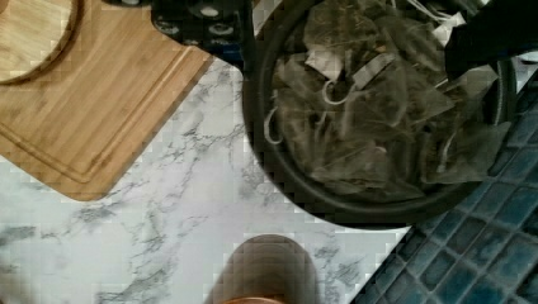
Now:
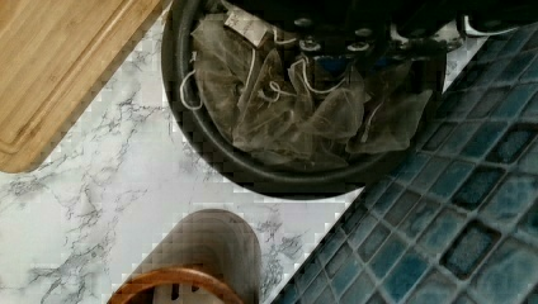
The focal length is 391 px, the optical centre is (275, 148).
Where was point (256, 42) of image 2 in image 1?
[334, 79]
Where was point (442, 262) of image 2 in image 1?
[519, 293]
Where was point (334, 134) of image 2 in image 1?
[408, 164]
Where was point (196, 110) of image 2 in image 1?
[276, 145]
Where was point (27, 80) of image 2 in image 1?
[100, 114]
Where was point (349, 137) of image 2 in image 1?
[424, 167]
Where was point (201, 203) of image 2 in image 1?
[258, 228]
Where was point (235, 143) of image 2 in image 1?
[312, 174]
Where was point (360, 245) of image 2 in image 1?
[422, 273]
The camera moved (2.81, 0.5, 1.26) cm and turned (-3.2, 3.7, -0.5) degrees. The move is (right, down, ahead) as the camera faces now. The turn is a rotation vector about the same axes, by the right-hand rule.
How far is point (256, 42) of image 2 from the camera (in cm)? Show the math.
In image 1: (334, 79)
Lens distortion: small
Corrected for the turn = (334, 79) rotated by (3.2, -3.7, 0.5) degrees = (310, 57)
Shift in x = 310 - 256 = 54 px
Pixels from centre = 310 - 275 = 35 px
Depth = (focal length * move right - pixels from centre * move ahead) / shift = (391 * 2.81 - 35 * 1.26) / 54 = (1098.71 - 44.1) / 54 = 1054.61 / 54 = 19.5 cm
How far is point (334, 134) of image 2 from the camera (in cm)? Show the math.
In image 1: (408, 164)
Lens distortion: small
Corrected for the turn = (408, 164) rotated by (3.2, -3.7, 0.5) degrees = (380, 143)
Shift in x = 380 - 334 = 46 px
Pixels from centre = 380 - 275 = 105 px
Depth = (focal length * move right - pixels from centre * move ahead) / shift = (391 * 2.81 - 105 * 1.26) / 46 = (1098.71 - 132.3) / 46 = 966.41 / 46 = 21.0 cm
